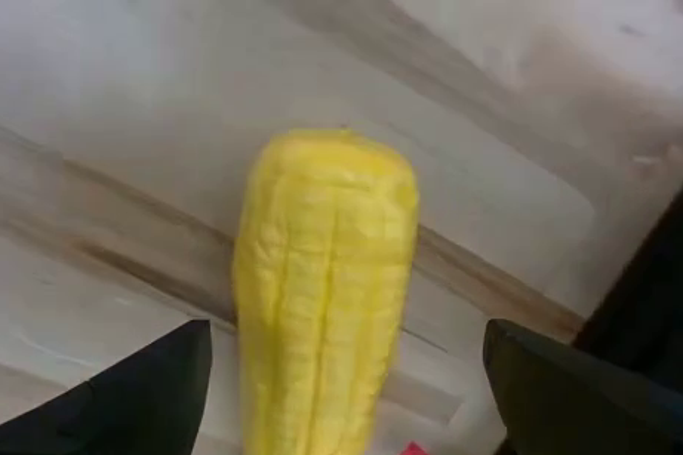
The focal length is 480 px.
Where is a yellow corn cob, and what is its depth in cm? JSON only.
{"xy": [332, 199], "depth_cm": 9.8}
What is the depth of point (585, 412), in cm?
7.4
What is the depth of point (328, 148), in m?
0.100
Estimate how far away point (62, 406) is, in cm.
6.7
